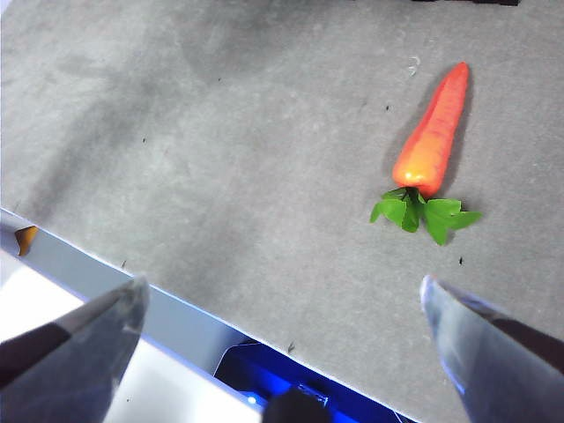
The range from the camera to the spot at (134, 48) is 57.3 centimetres.
The direct distance between the spot at (266, 75) and the spot at (221, 152) works out to 10.7 centimetres.
In this image, the depth of the spot at (476, 300) is roughly 11.4 centimetres.
Going straight from the spot at (476, 300) to the spot at (134, 48) covers 59.4 centimetres.
